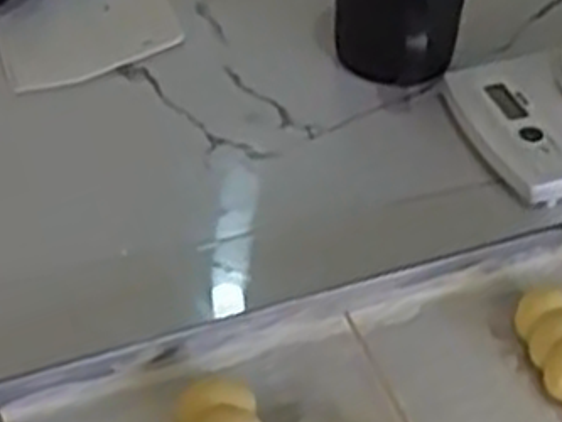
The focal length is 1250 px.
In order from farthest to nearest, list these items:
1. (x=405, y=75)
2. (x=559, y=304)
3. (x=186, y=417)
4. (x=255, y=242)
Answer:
1. (x=405, y=75)
2. (x=255, y=242)
3. (x=559, y=304)
4. (x=186, y=417)

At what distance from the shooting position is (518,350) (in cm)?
63.6

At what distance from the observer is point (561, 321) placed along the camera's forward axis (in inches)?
24.42

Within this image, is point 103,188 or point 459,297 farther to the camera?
point 103,188

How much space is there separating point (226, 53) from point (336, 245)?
17.8 cm

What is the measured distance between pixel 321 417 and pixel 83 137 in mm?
262

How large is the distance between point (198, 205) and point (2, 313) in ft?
0.42

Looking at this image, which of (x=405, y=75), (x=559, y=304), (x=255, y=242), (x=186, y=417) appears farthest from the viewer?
(x=405, y=75)

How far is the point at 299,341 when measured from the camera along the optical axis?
2.070 ft

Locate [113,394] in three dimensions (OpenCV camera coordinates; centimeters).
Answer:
(-8.0, 8.8, 60.1)

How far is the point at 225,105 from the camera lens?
2.610ft

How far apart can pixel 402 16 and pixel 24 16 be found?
0.888 ft

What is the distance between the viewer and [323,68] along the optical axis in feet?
2.71

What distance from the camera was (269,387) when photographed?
61.0 centimetres

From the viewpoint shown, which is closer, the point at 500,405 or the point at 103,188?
the point at 500,405

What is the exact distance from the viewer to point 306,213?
72.9 centimetres

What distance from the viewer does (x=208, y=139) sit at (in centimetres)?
76.5

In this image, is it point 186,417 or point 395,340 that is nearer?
point 186,417

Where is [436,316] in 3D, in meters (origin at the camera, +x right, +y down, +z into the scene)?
(0.081, 0.055, 0.653)

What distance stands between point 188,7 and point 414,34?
18.2 centimetres

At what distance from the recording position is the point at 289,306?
0.63 metres

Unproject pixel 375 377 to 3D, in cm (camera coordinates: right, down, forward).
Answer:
(4.7, 8.2, 61.9)

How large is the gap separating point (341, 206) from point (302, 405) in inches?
6.36
